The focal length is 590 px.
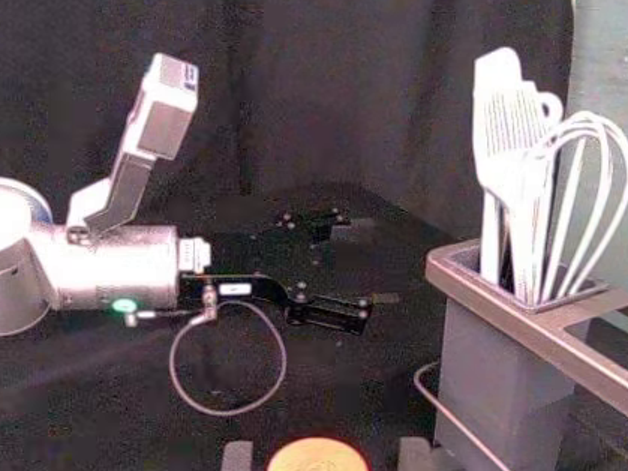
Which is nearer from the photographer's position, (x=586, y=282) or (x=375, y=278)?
(x=586, y=282)

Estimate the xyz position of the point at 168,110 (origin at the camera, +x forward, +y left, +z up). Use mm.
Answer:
(299, 74, 64)

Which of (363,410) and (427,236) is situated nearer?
(363,410)

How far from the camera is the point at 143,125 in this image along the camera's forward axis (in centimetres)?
30.4

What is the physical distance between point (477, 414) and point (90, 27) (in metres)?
0.627

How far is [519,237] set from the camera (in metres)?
0.289

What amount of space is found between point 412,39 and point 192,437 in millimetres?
649

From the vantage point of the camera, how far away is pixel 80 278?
0.373 m

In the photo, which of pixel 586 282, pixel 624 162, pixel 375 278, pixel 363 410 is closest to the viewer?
pixel 586 282

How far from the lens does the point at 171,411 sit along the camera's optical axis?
1.458 feet

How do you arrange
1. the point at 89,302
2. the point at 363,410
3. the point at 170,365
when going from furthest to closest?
1. the point at 170,365
2. the point at 363,410
3. the point at 89,302

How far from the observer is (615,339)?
54.0 centimetres

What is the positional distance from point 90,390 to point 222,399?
110mm

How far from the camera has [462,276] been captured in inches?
11.78

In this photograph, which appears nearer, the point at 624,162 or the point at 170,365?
the point at 170,365

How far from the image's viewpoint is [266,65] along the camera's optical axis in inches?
31.99

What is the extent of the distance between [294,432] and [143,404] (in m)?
0.123

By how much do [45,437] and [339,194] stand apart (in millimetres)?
560

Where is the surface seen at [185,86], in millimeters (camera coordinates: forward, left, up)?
(304, 67, 77)

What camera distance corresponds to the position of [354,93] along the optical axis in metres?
0.868

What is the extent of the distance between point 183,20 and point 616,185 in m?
0.632

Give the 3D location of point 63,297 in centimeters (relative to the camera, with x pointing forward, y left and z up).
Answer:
(37.9, 16.5, -4.1)

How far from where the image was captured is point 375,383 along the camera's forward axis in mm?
472
